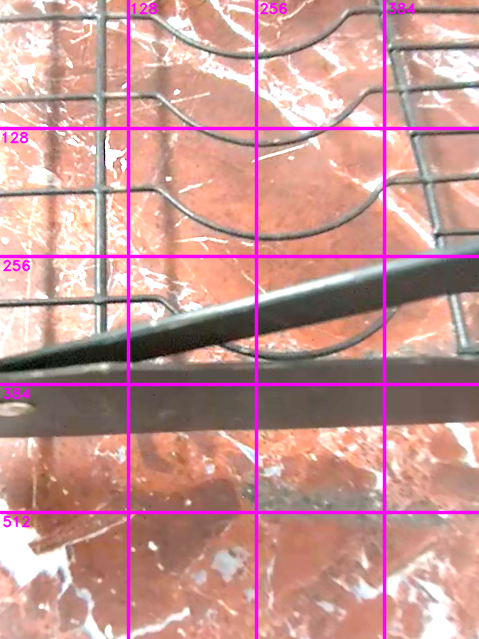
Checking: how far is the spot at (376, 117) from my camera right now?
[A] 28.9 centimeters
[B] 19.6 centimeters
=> [B] 19.6 centimeters
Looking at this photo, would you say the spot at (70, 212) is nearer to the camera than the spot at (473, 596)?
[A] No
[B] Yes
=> [A] No
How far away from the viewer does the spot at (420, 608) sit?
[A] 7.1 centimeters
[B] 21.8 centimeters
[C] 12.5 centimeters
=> [C] 12.5 centimeters
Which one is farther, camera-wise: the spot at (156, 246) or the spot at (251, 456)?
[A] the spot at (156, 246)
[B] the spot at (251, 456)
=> [A] the spot at (156, 246)
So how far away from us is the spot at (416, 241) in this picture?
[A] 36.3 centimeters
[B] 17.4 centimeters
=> [B] 17.4 centimeters
